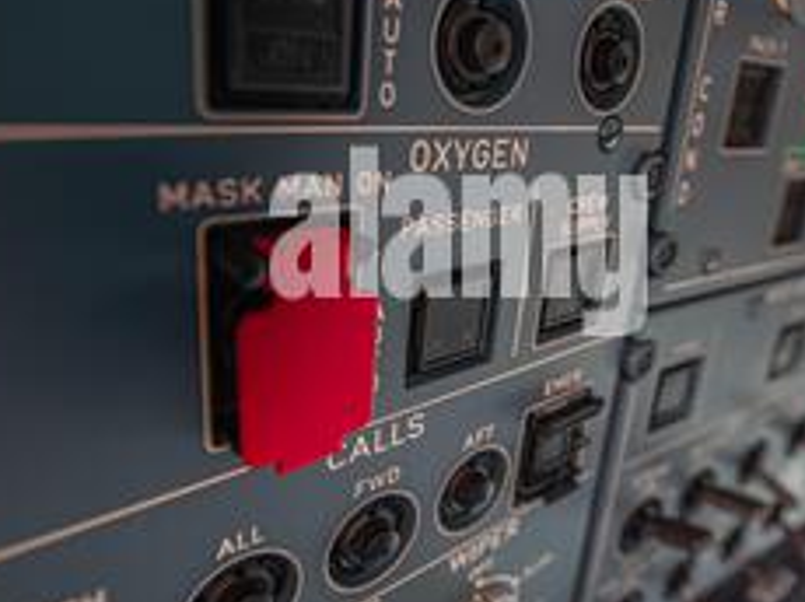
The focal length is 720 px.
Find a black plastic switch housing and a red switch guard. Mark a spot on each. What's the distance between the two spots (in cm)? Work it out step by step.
Black plastic switch housing: pixel (281, 22), depth ≈ 7.8 cm
Red switch guard: pixel (306, 372), depth ≈ 8.0 cm
Offset in the image plane ≈ 3.8 cm
Depth offset = 8.0 − 7.8 = 0.2 cm
Total distance = √(offset in the image plane² + depth offset²) = √(3.8² + 0.2²) = 3.8 cm
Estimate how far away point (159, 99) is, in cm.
7.3
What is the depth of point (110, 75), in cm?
7.0
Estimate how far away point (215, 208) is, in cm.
8.0
